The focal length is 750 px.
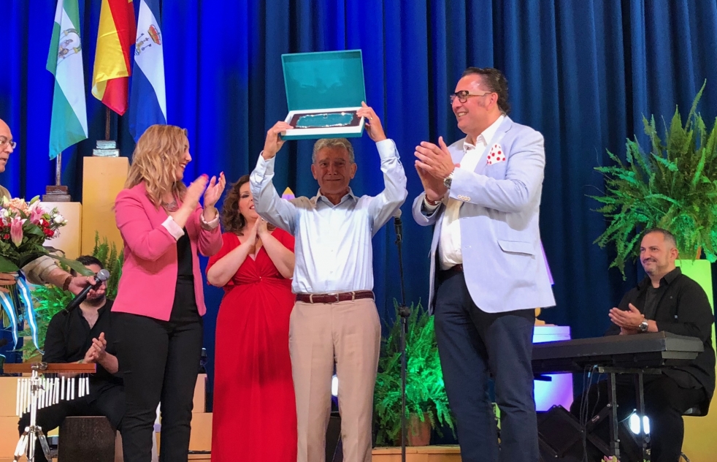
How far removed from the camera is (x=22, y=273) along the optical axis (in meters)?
2.88

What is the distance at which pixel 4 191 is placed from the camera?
3.21m

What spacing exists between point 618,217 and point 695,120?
3.34ft

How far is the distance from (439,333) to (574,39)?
152 inches

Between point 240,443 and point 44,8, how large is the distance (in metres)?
3.70

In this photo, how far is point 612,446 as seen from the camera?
3.38 meters

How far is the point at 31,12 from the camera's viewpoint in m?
5.43

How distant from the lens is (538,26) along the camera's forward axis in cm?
581

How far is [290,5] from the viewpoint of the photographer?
562 centimetres

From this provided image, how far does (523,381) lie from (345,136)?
1.14 metres

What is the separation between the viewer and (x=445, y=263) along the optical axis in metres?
2.79

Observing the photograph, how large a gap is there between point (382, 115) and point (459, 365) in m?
3.02

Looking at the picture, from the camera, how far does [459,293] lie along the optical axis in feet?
8.84

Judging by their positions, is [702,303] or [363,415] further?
[702,303]

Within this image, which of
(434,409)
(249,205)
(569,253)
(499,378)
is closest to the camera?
(499,378)

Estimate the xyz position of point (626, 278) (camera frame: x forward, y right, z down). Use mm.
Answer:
(5535, 1974, 352)

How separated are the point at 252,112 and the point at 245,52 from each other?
1.43 feet

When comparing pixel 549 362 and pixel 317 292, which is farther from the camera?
pixel 549 362

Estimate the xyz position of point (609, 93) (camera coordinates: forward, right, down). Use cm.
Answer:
(589, 196, -107)

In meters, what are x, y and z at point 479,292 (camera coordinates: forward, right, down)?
(2.57, 0.41, 0.21)

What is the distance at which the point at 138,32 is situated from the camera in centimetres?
521

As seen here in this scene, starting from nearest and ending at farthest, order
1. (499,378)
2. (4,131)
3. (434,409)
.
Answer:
(499,378), (4,131), (434,409)

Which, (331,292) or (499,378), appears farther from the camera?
(331,292)
